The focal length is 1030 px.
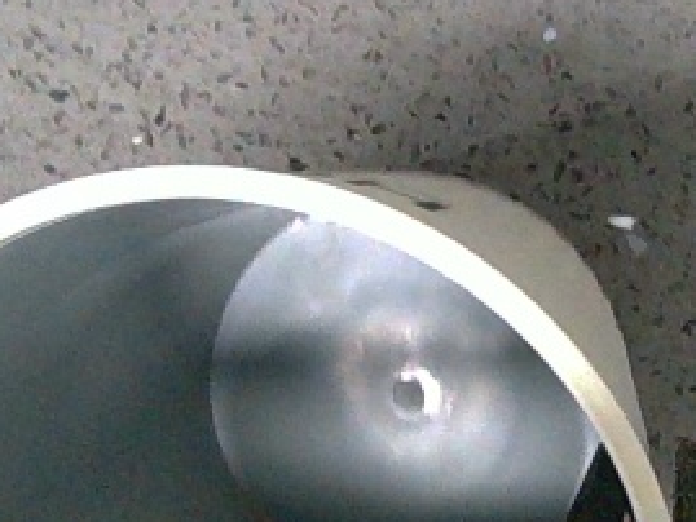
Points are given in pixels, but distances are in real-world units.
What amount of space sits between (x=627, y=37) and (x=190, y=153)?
0.273ft

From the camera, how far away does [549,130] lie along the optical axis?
0.18m

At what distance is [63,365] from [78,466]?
17 millimetres

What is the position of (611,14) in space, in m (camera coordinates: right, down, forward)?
(0.047, -0.044, 0.178)

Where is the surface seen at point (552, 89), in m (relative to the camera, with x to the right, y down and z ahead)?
(0.037, -0.031, 0.181)

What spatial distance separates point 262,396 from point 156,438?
2.2 centimetres

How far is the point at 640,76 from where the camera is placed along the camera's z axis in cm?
17.6

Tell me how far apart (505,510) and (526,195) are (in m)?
0.06

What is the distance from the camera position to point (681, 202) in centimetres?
17.4

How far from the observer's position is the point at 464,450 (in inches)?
6.91

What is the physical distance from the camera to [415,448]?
0.583 feet

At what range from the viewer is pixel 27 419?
0.423ft

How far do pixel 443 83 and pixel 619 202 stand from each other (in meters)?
0.04

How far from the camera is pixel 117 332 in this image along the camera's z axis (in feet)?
0.48

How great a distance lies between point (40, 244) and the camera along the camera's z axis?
100mm

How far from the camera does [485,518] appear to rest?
172 millimetres

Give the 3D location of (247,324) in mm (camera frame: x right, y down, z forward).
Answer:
(-16, 10, 178)
